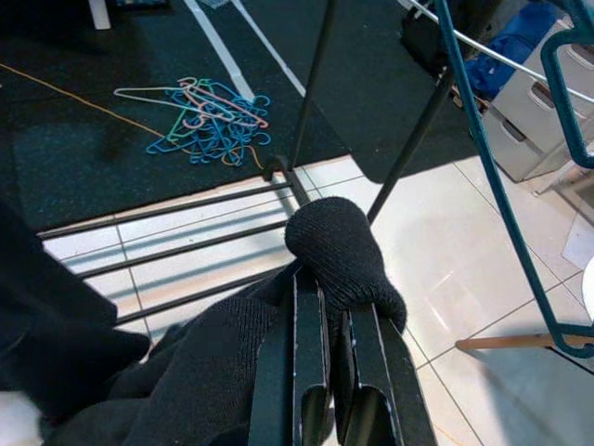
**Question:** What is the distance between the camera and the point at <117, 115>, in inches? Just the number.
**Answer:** 44.5

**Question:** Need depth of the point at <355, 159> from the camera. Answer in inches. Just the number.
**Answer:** 50.6

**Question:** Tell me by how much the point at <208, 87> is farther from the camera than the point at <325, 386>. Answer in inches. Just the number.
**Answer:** 47.7

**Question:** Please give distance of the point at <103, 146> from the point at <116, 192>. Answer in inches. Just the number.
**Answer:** 6.7

